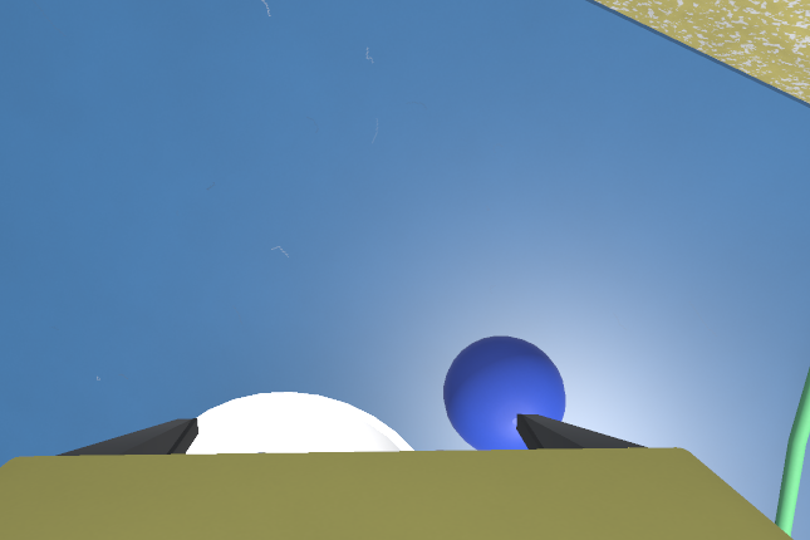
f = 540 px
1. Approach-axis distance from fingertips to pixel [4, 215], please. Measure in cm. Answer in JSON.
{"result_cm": 5}
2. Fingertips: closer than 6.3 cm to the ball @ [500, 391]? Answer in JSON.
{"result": true}
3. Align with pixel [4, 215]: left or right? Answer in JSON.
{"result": "left"}
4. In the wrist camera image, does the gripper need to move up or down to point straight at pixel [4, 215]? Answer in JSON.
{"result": "up"}
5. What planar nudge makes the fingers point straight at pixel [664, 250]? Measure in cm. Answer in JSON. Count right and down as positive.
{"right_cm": 11, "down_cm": -5}
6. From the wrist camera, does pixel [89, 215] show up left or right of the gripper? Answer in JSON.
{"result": "left"}
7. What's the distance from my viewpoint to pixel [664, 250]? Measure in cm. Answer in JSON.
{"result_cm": 19}
